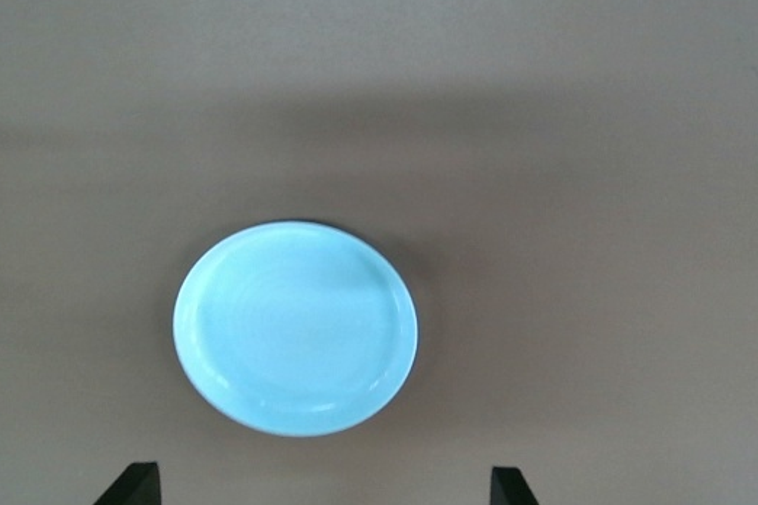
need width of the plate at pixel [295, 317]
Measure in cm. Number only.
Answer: 18.7
